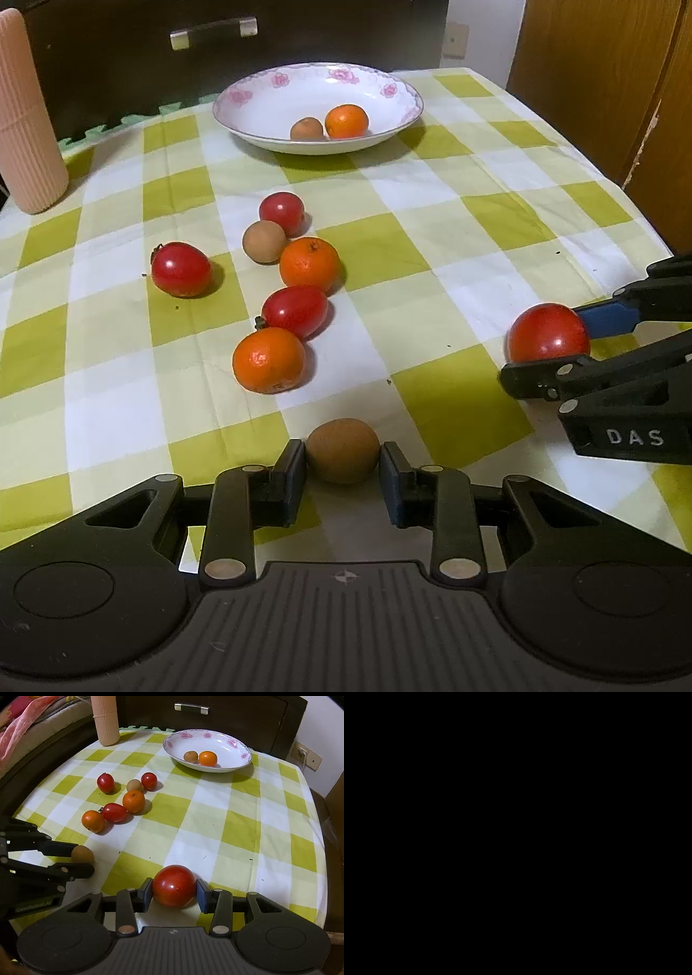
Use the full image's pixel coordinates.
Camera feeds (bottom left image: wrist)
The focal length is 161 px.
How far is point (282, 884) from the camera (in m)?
0.168
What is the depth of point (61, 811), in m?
0.223
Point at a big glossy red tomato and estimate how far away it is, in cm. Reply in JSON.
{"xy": [173, 885], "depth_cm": 12.3}
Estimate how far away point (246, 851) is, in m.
0.193
